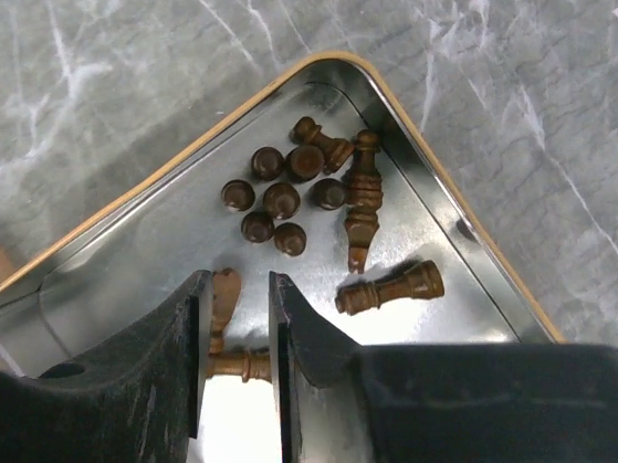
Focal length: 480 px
The along-axis distance from the fingertips to the dark brown pawn near <280, 197> works out to 67 millimetres.
To bring the tool in line with the dark brown pawn near <280, 197>, nudge it right.
